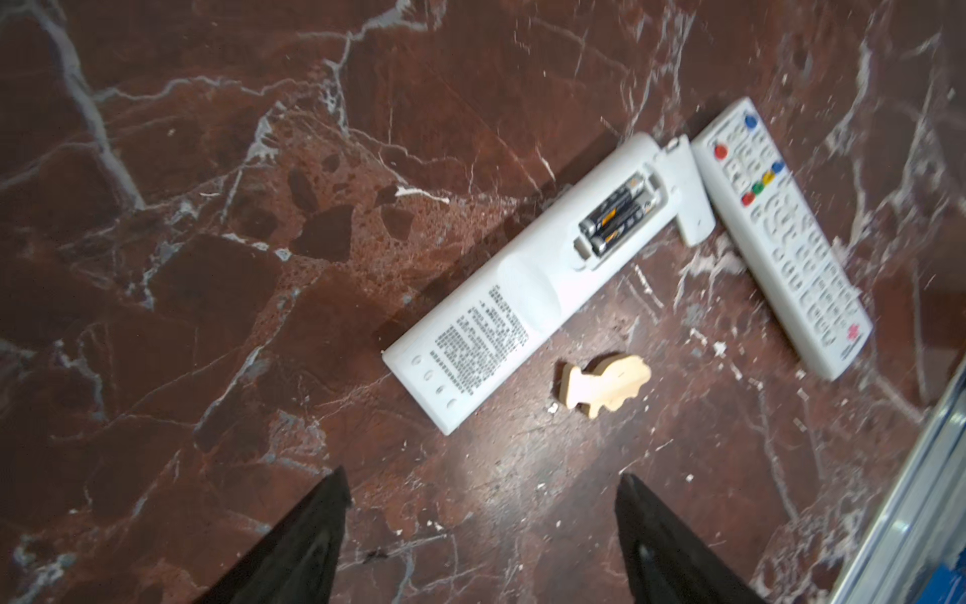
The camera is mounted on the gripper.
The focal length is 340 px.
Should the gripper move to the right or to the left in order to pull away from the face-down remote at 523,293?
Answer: Left.
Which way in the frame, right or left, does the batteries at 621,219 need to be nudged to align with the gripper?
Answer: Left.
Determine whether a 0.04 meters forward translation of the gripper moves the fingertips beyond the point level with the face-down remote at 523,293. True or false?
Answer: False.
